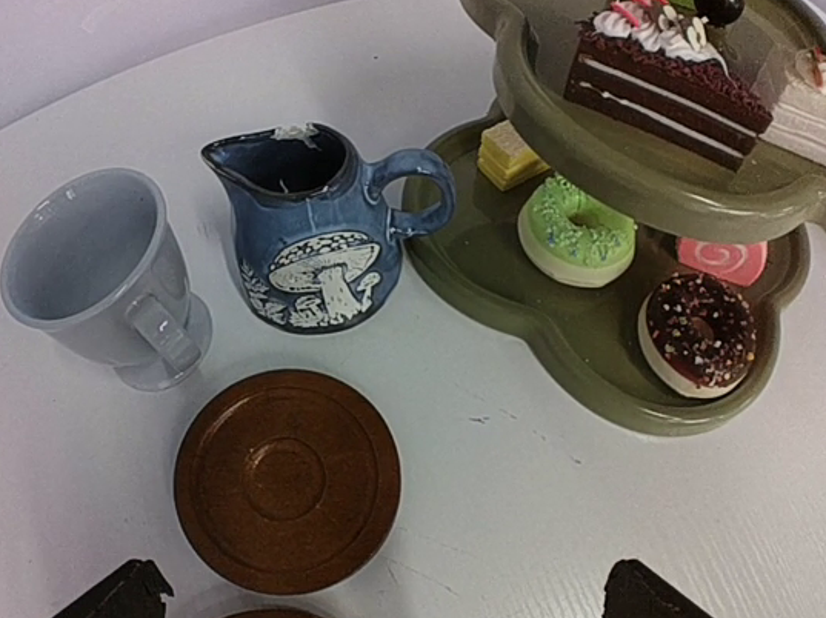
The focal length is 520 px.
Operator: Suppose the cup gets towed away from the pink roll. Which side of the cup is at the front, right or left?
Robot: left
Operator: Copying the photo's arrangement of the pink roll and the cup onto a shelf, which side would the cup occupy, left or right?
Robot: left
